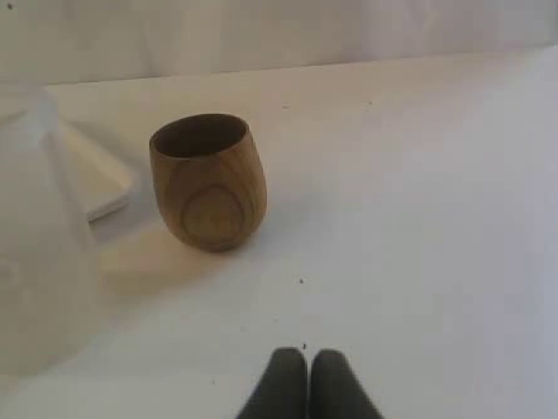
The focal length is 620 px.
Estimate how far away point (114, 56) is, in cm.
78.5
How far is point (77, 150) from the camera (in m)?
0.636
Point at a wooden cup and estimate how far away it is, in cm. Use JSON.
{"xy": [206, 166], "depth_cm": 41.6}
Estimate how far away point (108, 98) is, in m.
0.779
